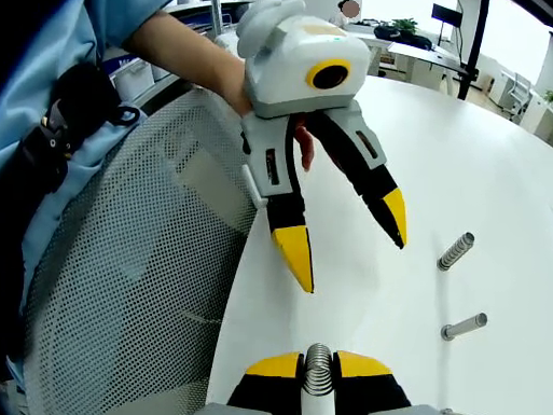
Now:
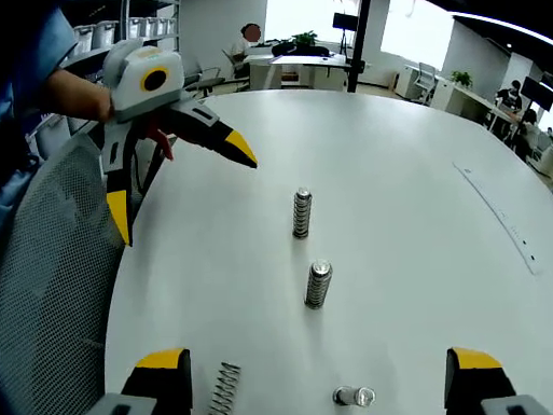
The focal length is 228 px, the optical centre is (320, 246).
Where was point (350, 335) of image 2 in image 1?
[463, 368]
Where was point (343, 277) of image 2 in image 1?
[468, 316]
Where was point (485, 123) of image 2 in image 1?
out of view
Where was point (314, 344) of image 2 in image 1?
[437, 371]
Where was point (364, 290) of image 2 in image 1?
[480, 330]
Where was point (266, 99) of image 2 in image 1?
[388, 91]
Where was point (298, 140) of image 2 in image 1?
[432, 153]
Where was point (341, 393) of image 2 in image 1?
out of view
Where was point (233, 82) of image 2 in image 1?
hidden
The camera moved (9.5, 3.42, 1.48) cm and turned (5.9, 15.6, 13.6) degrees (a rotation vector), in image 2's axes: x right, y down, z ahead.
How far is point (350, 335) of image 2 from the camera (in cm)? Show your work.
Same point in image 1: (463, 368)
Lens distortion: too large to triangulate
Depth ≈ 18.0 cm
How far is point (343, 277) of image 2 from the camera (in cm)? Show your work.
Same point in image 1: (468, 316)
Lens distortion: too large to triangulate
Depth ≈ 21.4 cm
